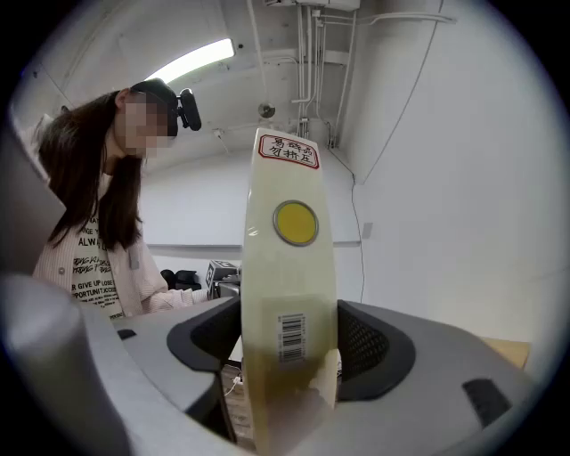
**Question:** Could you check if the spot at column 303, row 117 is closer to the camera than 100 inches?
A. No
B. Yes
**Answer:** B

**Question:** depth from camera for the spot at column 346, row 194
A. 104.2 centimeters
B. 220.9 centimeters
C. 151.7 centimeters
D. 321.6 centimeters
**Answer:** C

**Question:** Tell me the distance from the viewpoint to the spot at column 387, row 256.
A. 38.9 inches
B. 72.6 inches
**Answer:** A

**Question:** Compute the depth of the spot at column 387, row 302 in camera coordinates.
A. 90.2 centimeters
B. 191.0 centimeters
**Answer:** A

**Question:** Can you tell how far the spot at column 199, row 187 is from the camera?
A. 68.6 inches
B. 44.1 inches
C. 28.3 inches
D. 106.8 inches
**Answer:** A

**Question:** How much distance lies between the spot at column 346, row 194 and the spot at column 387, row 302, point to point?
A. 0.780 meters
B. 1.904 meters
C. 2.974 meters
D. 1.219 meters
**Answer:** D

